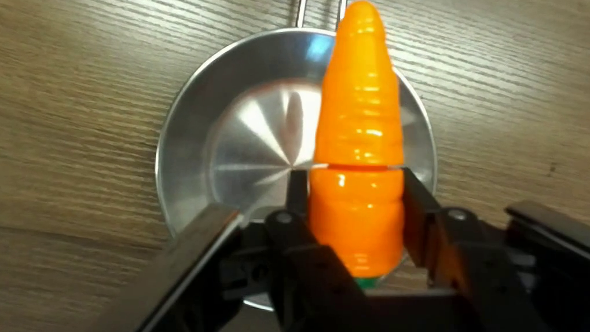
Work out how much farther the carrot at pixel 359,123 lies from the camera than pixel 417,237 does. Use a full sentence. Answer: The depth of the carrot at pixel 359,123 minus the depth of pixel 417,237 comes out to 22 mm.
Work out how much farther the pan at pixel 249,159 lies from the camera than pixel 352,23 does. Use a full sentence. Answer: The depth of the pan at pixel 249,159 minus the depth of pixel 352,23 comes out to 80 mm.
Work out how much farther pixel 257,131 lies from the camera than pixel 474,241 does. Use a full sentence. Answer: The depth of pixel 257,131 minus the depth of pixel 474,241 comes out to 117 mm.
